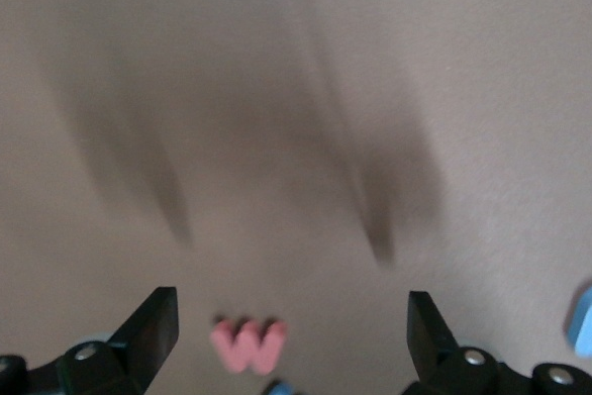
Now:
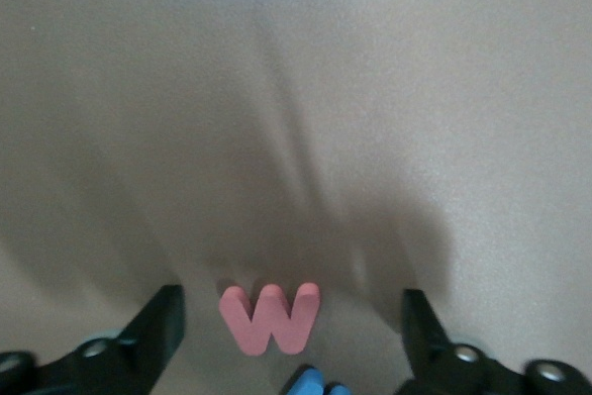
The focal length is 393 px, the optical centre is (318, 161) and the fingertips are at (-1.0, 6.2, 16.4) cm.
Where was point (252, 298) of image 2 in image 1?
[236, 331]
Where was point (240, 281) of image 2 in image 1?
[229, 316]
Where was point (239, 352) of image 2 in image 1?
[223, 370]
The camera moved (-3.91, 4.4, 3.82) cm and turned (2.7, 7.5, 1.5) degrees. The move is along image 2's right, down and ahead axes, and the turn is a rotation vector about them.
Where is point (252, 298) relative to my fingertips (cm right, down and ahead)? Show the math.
Same point in image 1: (236, 331)
Lens distortion: small
Corrected for the turn = (236, 331) rotated by (-2.7, -7.5, -1.5) degrees = (183, 363)
Parallax in x = 183 - 252 = -69 px
Pixels from centre = 183 - 318 = -135 px
Depth = (focal length * move right - pixels from centre * move ahead) / parallax = (393 * (-3.91) - (-135) * 3.82) / (-69) = (-1536.63 - (-515.7)) / (-69) = -1020.93 / (-69) = 14.8 cm
Right of the camera = (x - centre x) * depth / focal length = (252 - 318) * 14.8 / 393 = -2.5 cm
Down from the camera = (y - centre y) * depth / focal length = (298 - 161) * 14.8 / 393 = 5.2 cm
Offset = (right, down, depth) - fingertips = (-2.5, 5.2, 14.8) - (-1.0, 6.2, 16.4) = (-1.5, -1.0, -1.6) cm
Between the fingers? maybe
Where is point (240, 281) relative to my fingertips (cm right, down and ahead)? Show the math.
Same point in image 1: (229, 316)
Lens distortion: small
Corrected for the turn = (229, 316) rotated by (-2.7, -7.5, -1.5) degrees = (175, 348)
Parallax in y = 348 - 281 = 67 px
Pixels from centre = 348 - 161 = 187 px
Depth = (focal length * move down - pixels from centre * move ahead) / parallax = (393 * 4.4 - 187 * 3.82) / 67 = (1729.2 - 714.34) / 67 = 1014.86 / 67 = 15.1 cm
Right of the camera = (x - centre x) * depth / focal length = (240 - 318) * 15.1 / 393 = -3.0 cm
Down from the camera = (y - centre y) * depth / focal length = (281 - 161) * 15.1 / 393 = 4.6 cm
Offset = (right, down, depth) - fingertips = (-3.0, 4.6, 15.1) - (-1.0, 6.2, 16.4) = (-2.0, -1.6, -1.3) cm
Between the fingers? maybe
